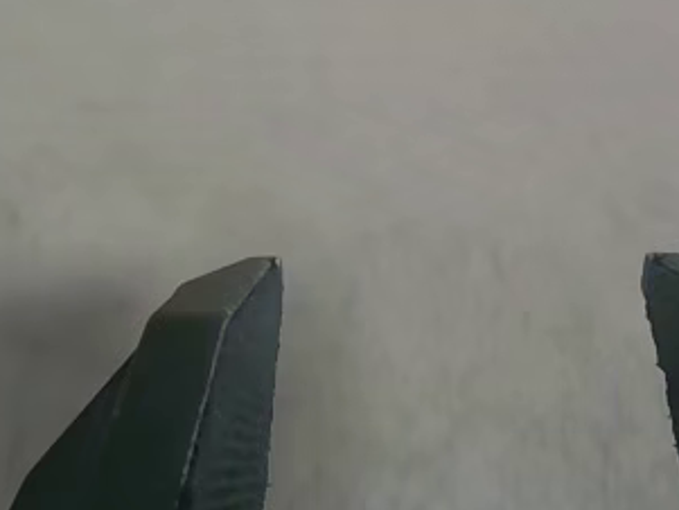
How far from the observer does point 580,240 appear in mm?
202

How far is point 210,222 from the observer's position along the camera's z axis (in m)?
0.134

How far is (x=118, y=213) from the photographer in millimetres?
124

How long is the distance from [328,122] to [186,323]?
0.274 ft

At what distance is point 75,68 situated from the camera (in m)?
0.133

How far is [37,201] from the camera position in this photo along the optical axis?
117 millimetres

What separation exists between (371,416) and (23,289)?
54mm

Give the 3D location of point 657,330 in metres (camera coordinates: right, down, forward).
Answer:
(0.038, 0.009, 0.107)

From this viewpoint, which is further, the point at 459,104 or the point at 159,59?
the point at 459,104

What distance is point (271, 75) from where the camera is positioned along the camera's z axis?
162 millimetres

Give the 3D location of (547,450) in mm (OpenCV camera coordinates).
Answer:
(36, 34, 157)

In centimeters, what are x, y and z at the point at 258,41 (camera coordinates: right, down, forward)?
(-1.5, -4.0, 16.5)

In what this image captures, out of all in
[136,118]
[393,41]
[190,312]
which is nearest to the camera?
[190,312]

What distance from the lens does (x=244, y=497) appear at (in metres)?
0.091

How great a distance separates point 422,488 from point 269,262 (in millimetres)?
43

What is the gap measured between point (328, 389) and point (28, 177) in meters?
0.051

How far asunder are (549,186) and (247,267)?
0.111m

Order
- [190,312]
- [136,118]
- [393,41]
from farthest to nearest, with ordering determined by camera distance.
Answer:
[393,41] > [136,118] > [190,312]

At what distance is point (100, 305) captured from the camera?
0.114 meters

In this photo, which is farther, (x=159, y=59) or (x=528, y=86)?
(x=528, y=86)

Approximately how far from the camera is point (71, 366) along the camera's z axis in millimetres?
107

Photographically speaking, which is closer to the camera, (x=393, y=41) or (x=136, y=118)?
(x=136, y=118)
